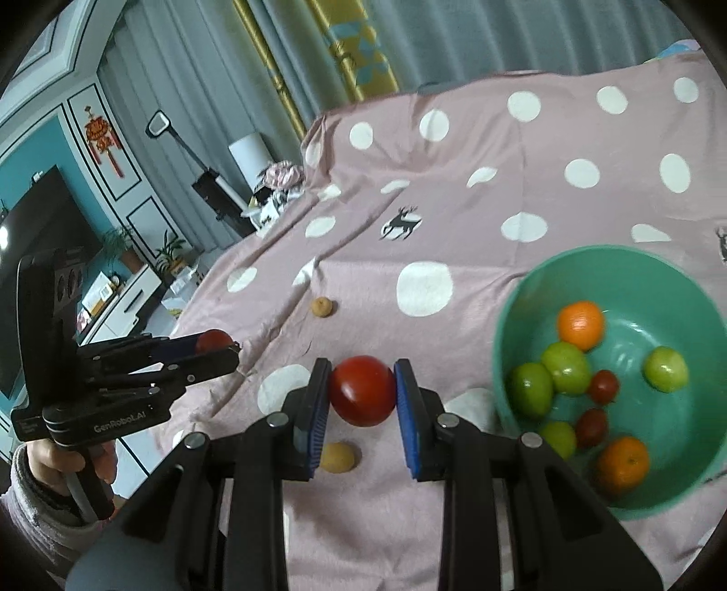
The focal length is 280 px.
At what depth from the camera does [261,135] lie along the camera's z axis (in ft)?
3.79

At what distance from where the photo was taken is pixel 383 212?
507 mm

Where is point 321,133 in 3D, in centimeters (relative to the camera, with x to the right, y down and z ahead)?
(-11.6, -43.1, 63.8)

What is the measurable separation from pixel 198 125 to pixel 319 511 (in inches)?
74.23

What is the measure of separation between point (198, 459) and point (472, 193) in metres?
0.50

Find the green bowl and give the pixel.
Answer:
(611, 291)

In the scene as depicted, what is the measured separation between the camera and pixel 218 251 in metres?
2.04

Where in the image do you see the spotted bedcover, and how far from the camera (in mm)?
(455, 191), 471 mm

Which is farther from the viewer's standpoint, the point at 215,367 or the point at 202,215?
the point at 202,215

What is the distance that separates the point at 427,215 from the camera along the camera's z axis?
0.45m

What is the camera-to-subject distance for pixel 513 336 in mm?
179

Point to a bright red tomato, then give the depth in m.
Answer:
(362, 390), 0.108 m

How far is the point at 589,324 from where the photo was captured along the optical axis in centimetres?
17.0

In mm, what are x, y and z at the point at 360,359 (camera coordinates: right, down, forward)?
(-2, 27, 119)

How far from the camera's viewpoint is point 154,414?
4.00 inches

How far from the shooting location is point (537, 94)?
36.0cm

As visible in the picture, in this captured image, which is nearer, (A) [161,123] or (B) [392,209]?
(B) [392,209]

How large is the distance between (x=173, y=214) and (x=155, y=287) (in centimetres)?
70.0

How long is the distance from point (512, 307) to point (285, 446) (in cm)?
16.5

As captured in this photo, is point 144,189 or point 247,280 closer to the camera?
point 247,280
